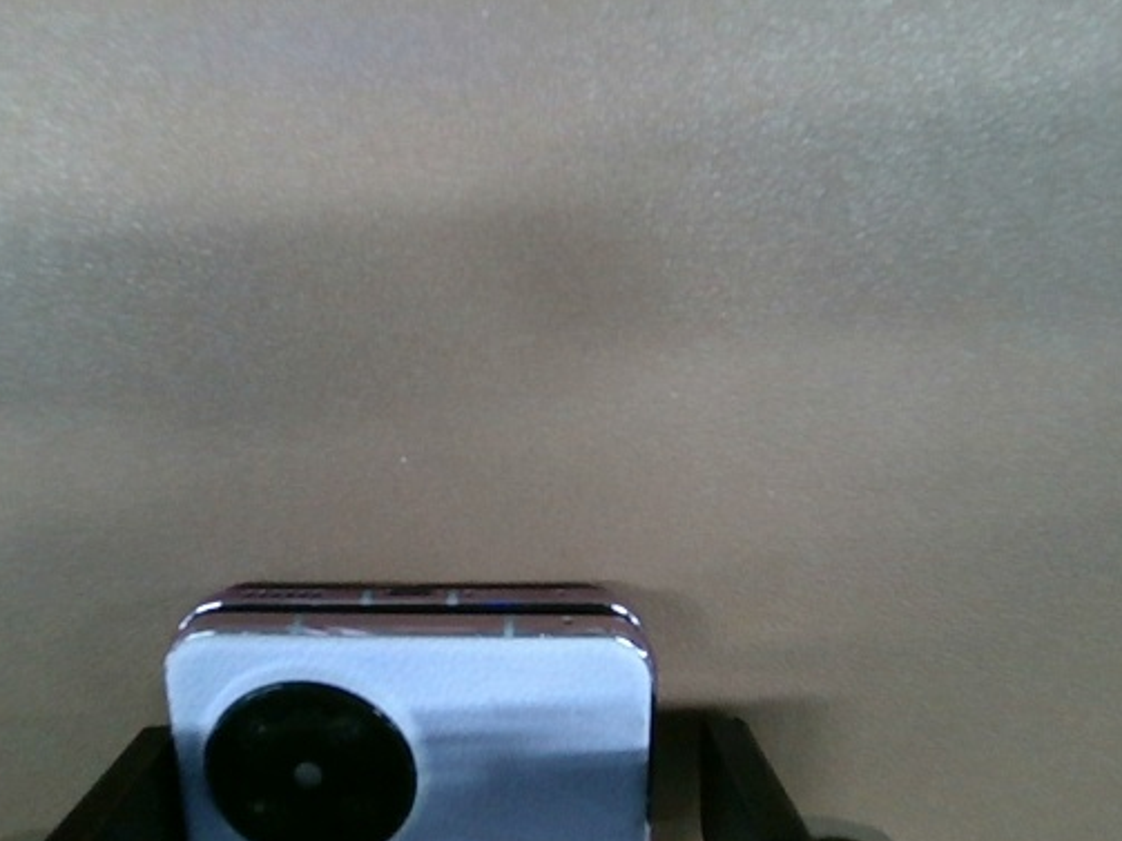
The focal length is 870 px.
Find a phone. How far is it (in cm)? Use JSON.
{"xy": [409, 777], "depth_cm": 12.2}
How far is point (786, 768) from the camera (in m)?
0.14
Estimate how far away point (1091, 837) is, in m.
0.14
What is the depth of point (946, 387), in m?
0.12
